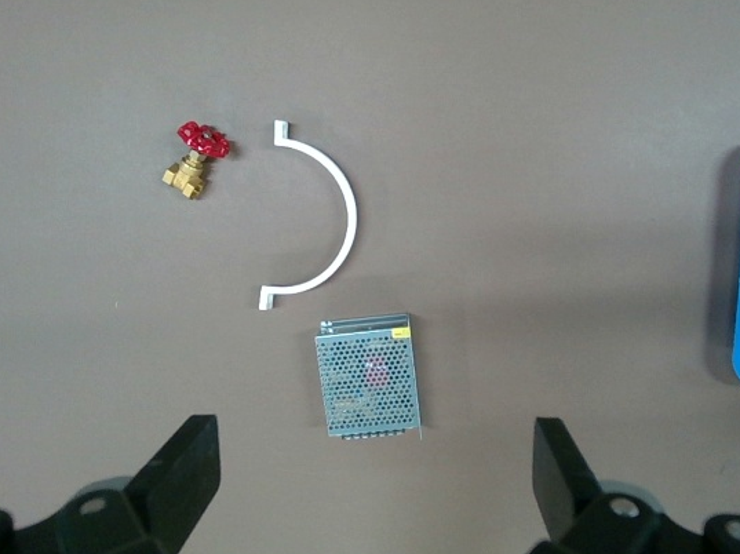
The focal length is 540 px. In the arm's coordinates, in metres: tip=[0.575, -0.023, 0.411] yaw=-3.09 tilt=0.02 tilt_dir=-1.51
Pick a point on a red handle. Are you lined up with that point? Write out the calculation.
Red handle: pixel (207, 141)
Going straight down, the gripper lands at: (401, 276)
Offset right in the image ≈ -0.188 m
Offset up in the image ≈ 0.144 m
Image right, in the arm's axes = (cos(yaw), sin(yaw)) = (cos(-3.09), sin(-3.09)) = (-0.999, -0.052)
Image up, in the arm's axes = (-sin(yaw), cos(yaw)) = (0.052, -0.999)
Move = offset right × image right + offset up × image up = -0.188 × (-0.999, -0.052) + 0.144 × (0.052, -0.999) = (0.195, -0.134) m
Goal = tip + move = (0.575, -0.023) + (0.195, -0.134) = (0.770, -0.157) m
Distance to move = √(0.195² + (-0.134)²) = 0.237 m
Lined up (within 0.02 m)? 0.237 ≥ 0.02, so no
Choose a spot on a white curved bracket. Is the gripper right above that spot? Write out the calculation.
White curved bracket: pixel (281, 127)
Going straight down, the gripper lands at: (401, 276)
Offset right in the image ≈ -0.117 m
Offset up in the image ≈ 0.158 m
Image right, in the arm's axes = (cos(yaw), sin(yaw)) = (cos(-3.09), sin(-3.09)) = (-0.999, -0.052)
Image up, in the arm's axes = (-sin(yaw), cos(yaw)) = (0.052, -0.999)
Move = offset right × image right + offset up × image up = -0.117 × (-0.999, -0.052) + 0.158 × (0.052, -0.999) = (0.125, -0.152) m
Goal = tip + move = (0.575, -0.023) + (0.125, -0.152) = (0.700, -0.175) m
Distance to move = √(0.125² + (-0.152)²) = 0.197 m
Lined up (within 0.02 m)? 0.197 ≥ 0.02, so no
